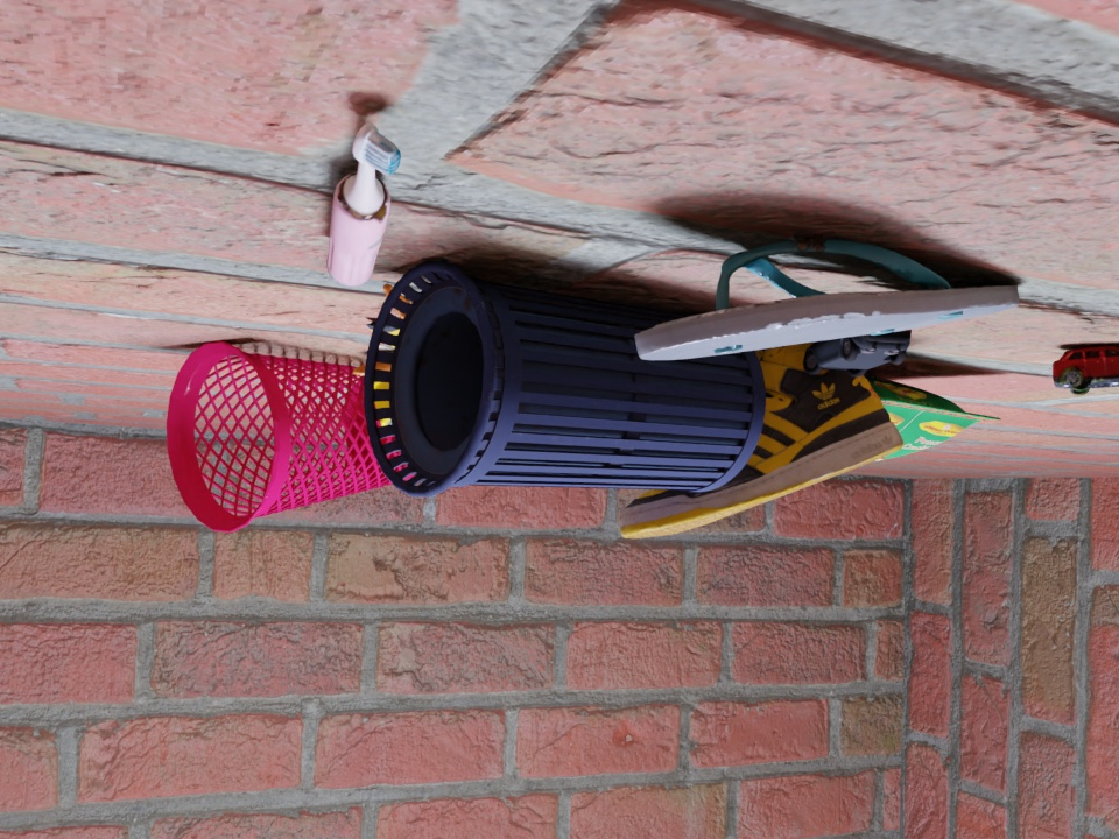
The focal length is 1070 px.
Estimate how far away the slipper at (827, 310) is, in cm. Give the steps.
Opposite edges: (636, 334), (1015, 288)
True size parallel to the image plane ~ 20.5 cm
Size in the image = sqrt((1015 - 636)**2 + (334 - 288)**2) = 382 px
Depth = focal length * true size / size in the image = 1070 * 20.5 / 382 = 57.4 cm
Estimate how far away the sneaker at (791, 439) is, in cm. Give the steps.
Opposite edges: (618, 516), (888, 414)
True size parallel to the image plane ~ 22.9 cm
Size in the image = sqrt((888 - 618)**2 + (516 - 414)**2) = 289 px
Depth = focal length * true size / size in the image = 1070 * 22.9 / 289 = 84.8 cm
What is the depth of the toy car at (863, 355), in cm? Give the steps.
Opposite edges: (803, 362), (907, 348)
True size parallel to the image plane ~ 7.6 cm
Size in the image = sqrt((907 - 803)**2 + (362 - 348)**2) = 105 px
Depth = focal length * true size / size in the image = 1070 * 7.6 / 105 = 77.4 cm
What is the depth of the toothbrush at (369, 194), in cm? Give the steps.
Opposite edges: (376, 127), (342, 286)
True size parallel to the image plane ~ 7.5 cm
Size in the image = sqrt((376 - 342)**2 + (286 - 127)**2) = 163 px
Depth = focal length * true size / size in the image = 1070 * 7.5 / 163 = 49.2 cm
